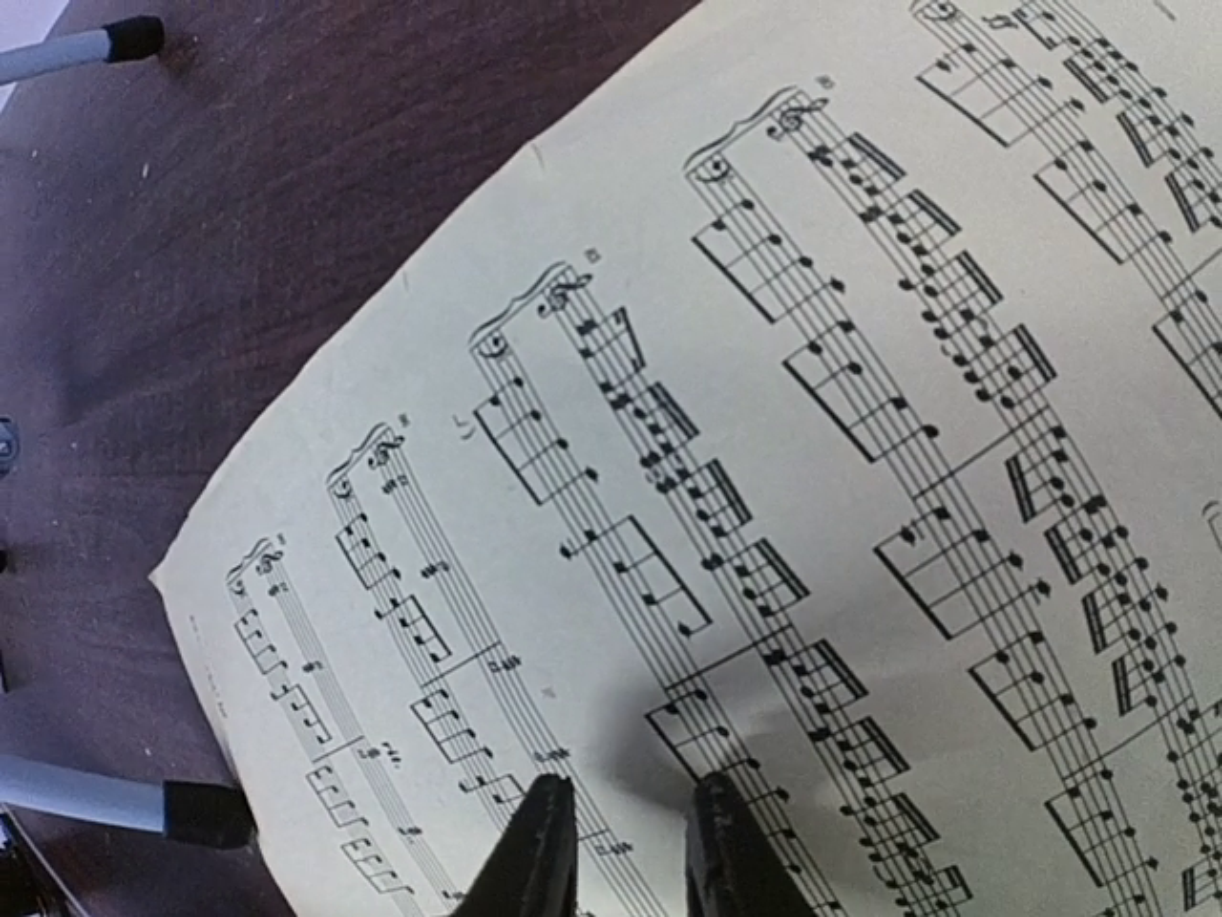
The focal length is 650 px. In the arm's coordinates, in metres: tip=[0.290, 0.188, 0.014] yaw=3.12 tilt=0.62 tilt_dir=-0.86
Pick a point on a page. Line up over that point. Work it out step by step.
Page: at (770, 447)
Spot straight below the gripper: (644, 788)
Error right in the image ~ 0.021 m
Error up in the image ~ 0.054 m
Image right, in the arm's axes = (cos(yaw), sin(yaw)) = (cos(3.12), sin(3.12)) = (-1.000, 0.022)
Image up, in the arm's axes = (-sin(yaw), cos(yaw)) = (-0.022, -1.000)
Move = error right * image right + error up * image up = 0.021 * (-1.000, 0.022) + 0.054 * (-0.022, -1.000) = (-0.022, -0.054) m
New position = tip + move = (0.290, 0.188) + (-0.022, -0.054) = (0.268, 0.134) m
Distance to move = sqrt((-0.022)**2 + (-0.054)**2) = 0.058 m
Lined up before the move (within 0.02 m)? 0.058 >= 0.02, so no
